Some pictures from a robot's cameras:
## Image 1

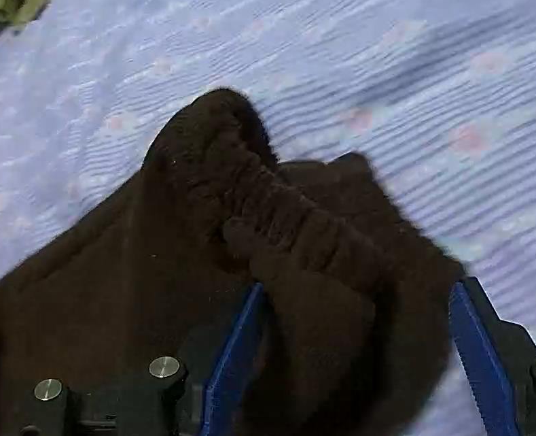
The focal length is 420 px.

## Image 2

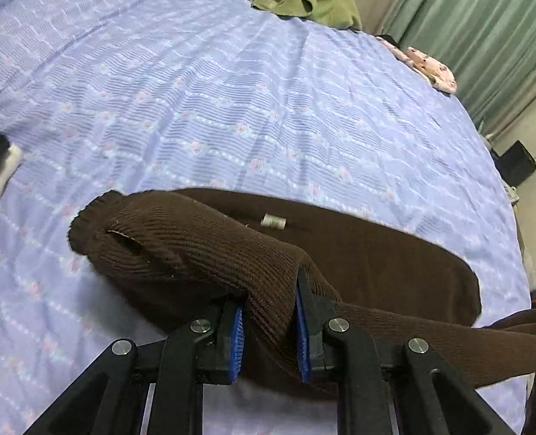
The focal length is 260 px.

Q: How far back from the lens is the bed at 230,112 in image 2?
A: Approx. 367mm.
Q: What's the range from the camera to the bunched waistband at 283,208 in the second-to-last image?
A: Approx. 134mm.
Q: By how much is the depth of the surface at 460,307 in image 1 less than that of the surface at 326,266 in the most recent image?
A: 179mm.
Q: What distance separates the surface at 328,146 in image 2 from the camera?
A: Approx. 392mm.
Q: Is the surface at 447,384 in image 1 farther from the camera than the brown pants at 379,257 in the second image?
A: No.
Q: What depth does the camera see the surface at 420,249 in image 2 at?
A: Approx. 326mm.
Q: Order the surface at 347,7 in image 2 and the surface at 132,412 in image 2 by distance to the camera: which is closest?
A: The surface at 132,412 in image 2.
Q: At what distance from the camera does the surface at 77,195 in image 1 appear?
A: Approx. 293mm.
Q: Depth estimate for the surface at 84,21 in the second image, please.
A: Approx. 393mm.
